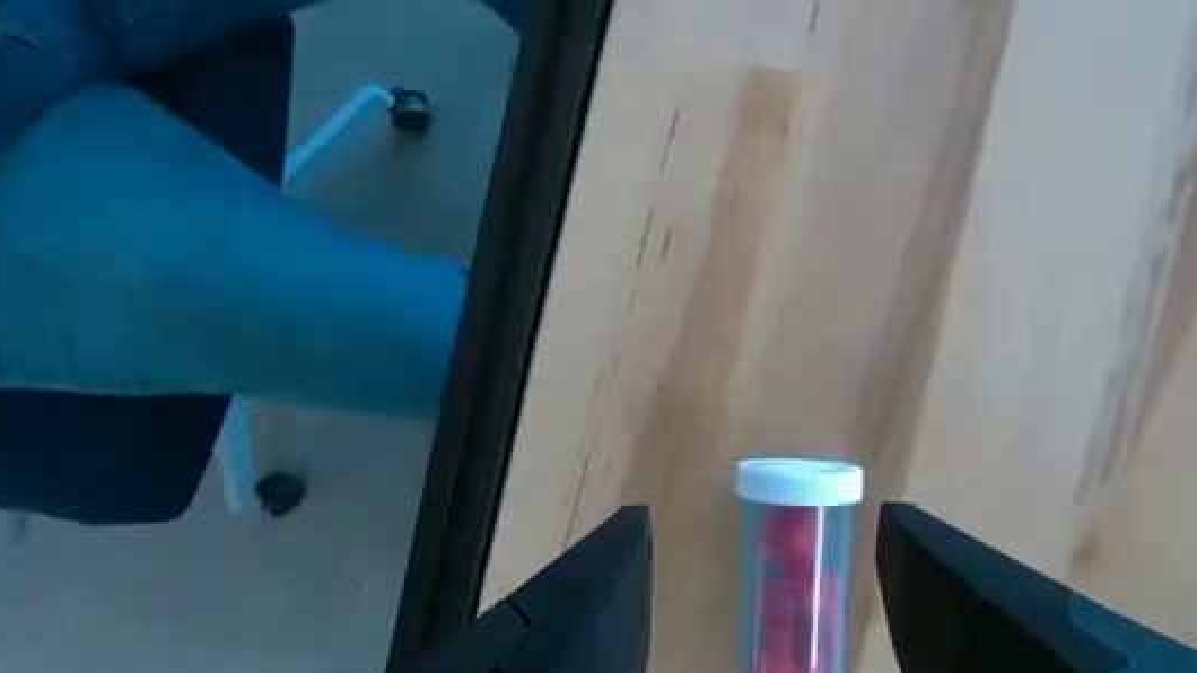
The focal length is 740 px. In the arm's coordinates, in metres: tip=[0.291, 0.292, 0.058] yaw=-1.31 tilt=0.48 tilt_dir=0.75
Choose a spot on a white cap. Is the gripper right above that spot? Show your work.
White cap: pixel (800, 482)
Spot straight below the gripper: (800, 512)
Gap right in the image ≈ 0.000 m
Gap up in the image ≈ 0.006 m
Image right, in the arm's axes = (cos(yaw), sin(yaw)) = (cos(-1.31), sin(-1.31)) = (0.258, -0.966)
Image up, in the arm's axes = (-sin(yaw), cos(yaw)) = (0.966, 0.258)
Move = gap right * image right + gap up * image up = 0.000 * (0.258, -0.966) + 0.006 * (0.966, 0.258) = (0.006, 0.002) m
Target = tip + move = (0.291, 0.292) + (0.006, 0.002) = (0.297, 0.294) m
Length of the move = sqrt(0.006^2 + 0.002^2) = 0.006 m
Lined up (within 0.02 m)? 0.006 < 0.02, so yes
